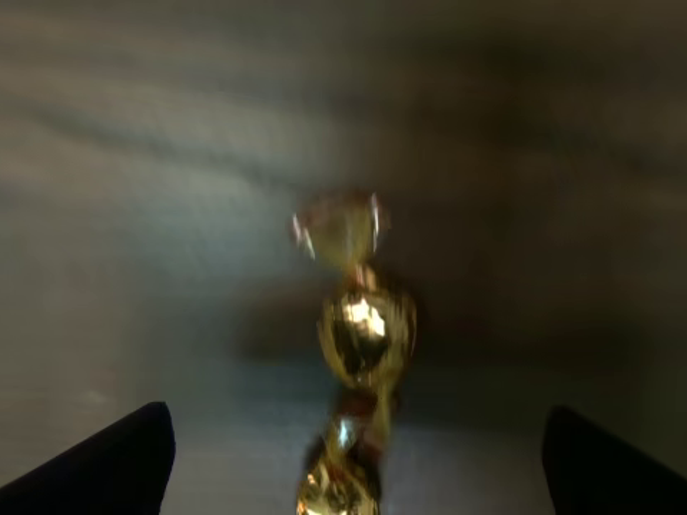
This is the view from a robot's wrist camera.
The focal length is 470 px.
The distance from the camera to the surface at [169, 451] is ten centimetres.
Seen from the camera, the surface at [520, 296] lies at a depth of twelve centimetres.
The camera is separated from the surface at [477, 306] by twelve centimetres.
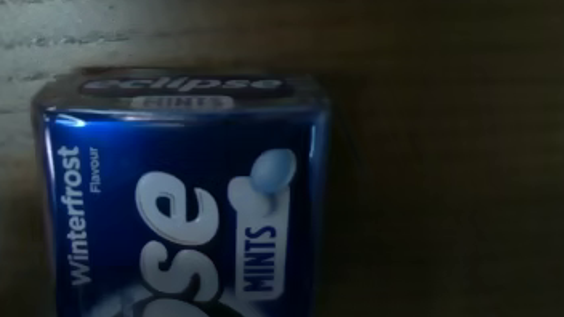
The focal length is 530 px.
The distance from the camera to the surface at [425, 234] is ten centimetres.
Seen from the camera, the surface at [212, 21] lies at a depth of eight centimetres.
The camera is separated from the surface at [135, 103] by seven centimetres.
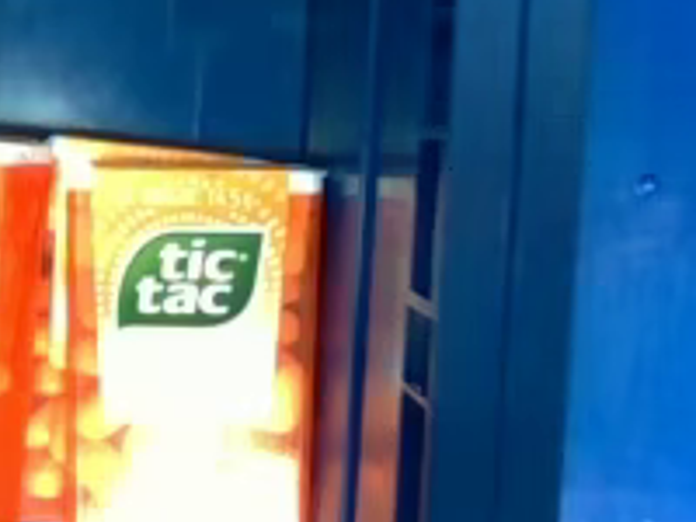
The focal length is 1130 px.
The distance from the camera to the surface at [332, 495] is sixteen centimetres.
Seen from the camera, the surface at [537, 88] lies at a depth of twelve centimetres.
The camera is separated from the surface at [360, 422] by fifteen centimetres.
